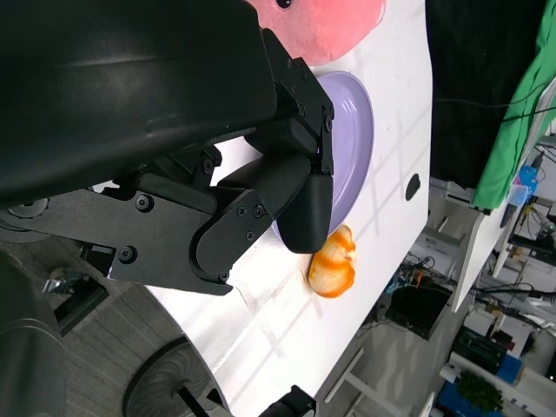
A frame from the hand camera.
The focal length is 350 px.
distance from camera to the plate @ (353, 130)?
It's roughly 17 in from the lens.
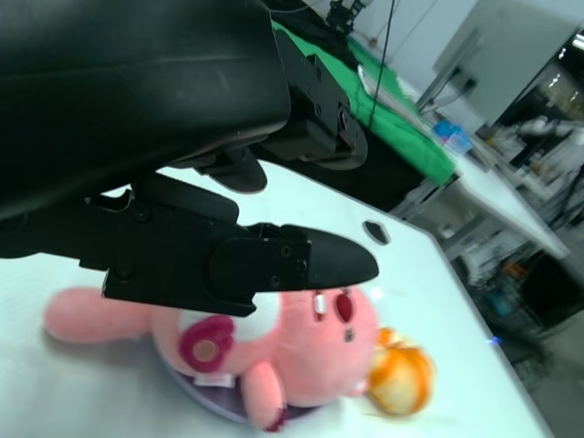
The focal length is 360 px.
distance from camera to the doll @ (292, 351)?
It's roughly 10 in from the lens.
